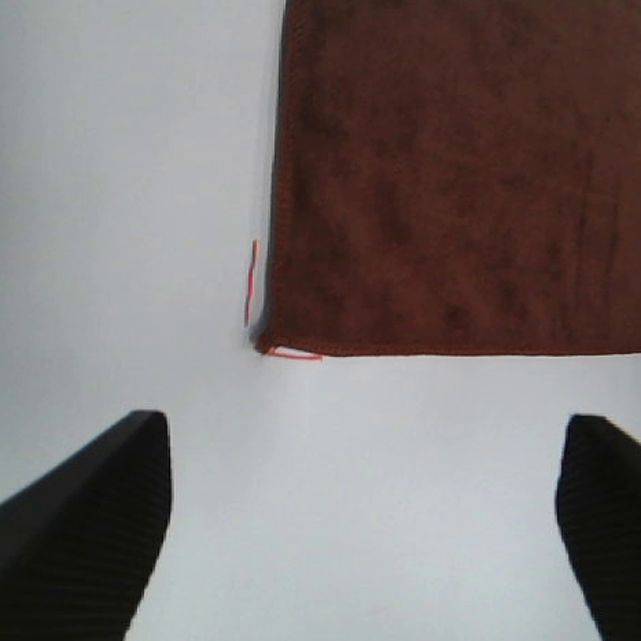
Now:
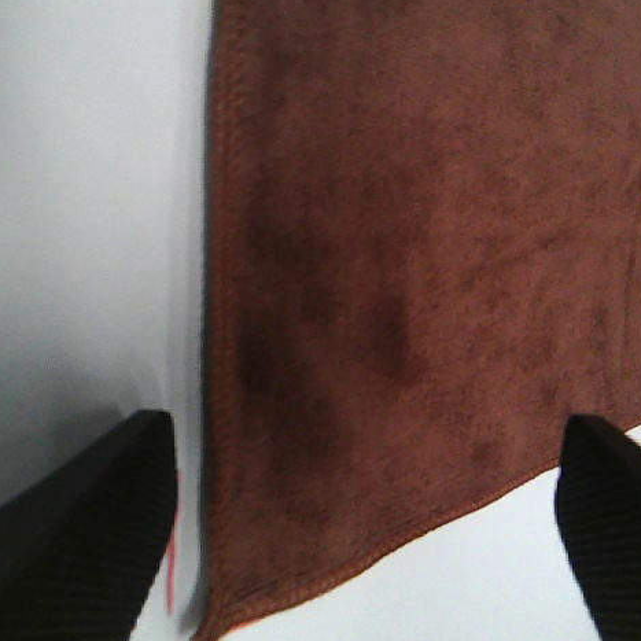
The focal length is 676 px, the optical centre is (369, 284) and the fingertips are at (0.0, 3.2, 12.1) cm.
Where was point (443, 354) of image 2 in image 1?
[423, 231]
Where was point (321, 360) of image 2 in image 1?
[341, 202]
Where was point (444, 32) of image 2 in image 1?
[426, 24]
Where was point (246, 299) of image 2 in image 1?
[298, 150]
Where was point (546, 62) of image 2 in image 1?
[503, 58]
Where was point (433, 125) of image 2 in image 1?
[418, 80]
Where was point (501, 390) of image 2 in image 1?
[468, 274]
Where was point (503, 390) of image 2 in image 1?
[470, 274]
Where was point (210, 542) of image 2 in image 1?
[272, 287]
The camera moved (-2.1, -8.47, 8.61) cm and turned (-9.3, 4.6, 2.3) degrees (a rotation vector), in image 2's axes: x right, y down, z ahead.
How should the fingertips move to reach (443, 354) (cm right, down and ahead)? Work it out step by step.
Same point in image 1: (423, 231)
Lens distortion: small
With the camera's turn undone = (423, 231) rotated by (9.3, -4.6, -2.3) degrees = (365, 117)
Parallax in y = 117 − 354 = -237 px
Pixels from centre = 117 − 284 = -167 px
Depth = (focal length × move down − pixels from centre × move ahead) / parallax = (676 × (-8.47) − (-167) × 8.61) / (-237) = (-5725.72 − (-1437.87)) / (-237) = -4287.85 / (-237) = 18.1 cm
Right of the camera = (x − centre x) × depth / focal length = (443 − 369) × 18.1 / 676 = 2.0 cm
Down from the camera = (y − centre y) × depth / focal length = (354 − 284) × 18.1 / 676 = 1.9 cm
Offset = (right, down, depth) − fingertips = (2.0, 1.9, 18.1) − (0.0, 3.2, 12.1) = (2.0, -1.3, 6.0) cm
Between the fingers? no
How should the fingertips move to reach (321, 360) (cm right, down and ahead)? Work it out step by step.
Same point in image 1: (341, 202)
Lens distortion: small
With the camera's turn undone = (341, 202) rotated by (9.3, -4.6, -2.3) degrees = (279, 89)
Parallax in y = 89 − 360 = -271 px
Pixels from centre = 89 − 284 = -195 px
Depth = (focal length × move down − pixels from centre × move ahead) / parallax = (676 × (-8.47) − (-195) × 8.61) / (-271) = (-5725.72 − (-1678.95)) / (-271) = -4046.77 / (-271) = 14.9 cm
Right of the camera = (x − centre x) × depth / focal length = (321 − 369) × 14.9 / 676 = -1.1 cm
Down from the camera = (y − centre y) × depth / focal length = (360 − 284) × 14.9 / 676 = 1.7 cm
Offset = (right, down, depth) − fingertips = (-1.1, 1.7, 14.9) − (0.0, 3.2, 12.1) = (-1.1, -1.5, 2.8) cm
Between the fingers? no
